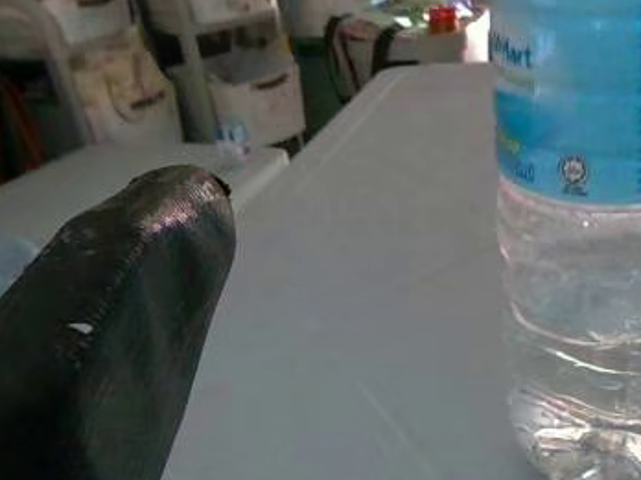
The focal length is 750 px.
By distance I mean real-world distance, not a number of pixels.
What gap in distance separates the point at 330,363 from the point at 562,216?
5.89 inches

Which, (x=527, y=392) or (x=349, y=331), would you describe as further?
(x=349, y=331)

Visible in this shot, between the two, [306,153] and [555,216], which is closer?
[555,216]

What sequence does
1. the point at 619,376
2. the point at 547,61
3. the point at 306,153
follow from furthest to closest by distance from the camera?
the point at 306,153
the point at 619,376
the point at 547,61

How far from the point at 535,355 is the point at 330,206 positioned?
0.857 ft

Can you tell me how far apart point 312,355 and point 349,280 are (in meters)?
0.063

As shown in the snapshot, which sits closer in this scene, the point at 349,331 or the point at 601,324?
the point at 601,324

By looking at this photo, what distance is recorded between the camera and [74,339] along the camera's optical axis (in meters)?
0.065

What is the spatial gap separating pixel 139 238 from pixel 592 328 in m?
0.149

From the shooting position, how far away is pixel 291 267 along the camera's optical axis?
1.277 feet

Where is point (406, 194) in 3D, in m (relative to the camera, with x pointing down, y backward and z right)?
(-0.028, -0.454, 0.053)

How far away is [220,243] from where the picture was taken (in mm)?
100

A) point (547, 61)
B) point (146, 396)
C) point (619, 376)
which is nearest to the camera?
point (146, 396)

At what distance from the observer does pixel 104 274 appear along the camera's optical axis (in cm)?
7.1

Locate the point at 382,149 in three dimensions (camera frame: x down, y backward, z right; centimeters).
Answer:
(-6.5, -53.1, 4.5)

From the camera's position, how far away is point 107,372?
0.222ft

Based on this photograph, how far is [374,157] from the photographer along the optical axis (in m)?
0.522

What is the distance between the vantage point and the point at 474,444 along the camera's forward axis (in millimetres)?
249

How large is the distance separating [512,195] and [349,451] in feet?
0.377

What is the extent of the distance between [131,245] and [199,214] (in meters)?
0.018

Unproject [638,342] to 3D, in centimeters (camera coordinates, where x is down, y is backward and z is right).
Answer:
(2.8, -19.4, 8.5)

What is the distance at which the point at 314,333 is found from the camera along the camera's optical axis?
1.079ft

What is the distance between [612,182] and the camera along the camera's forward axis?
166mm
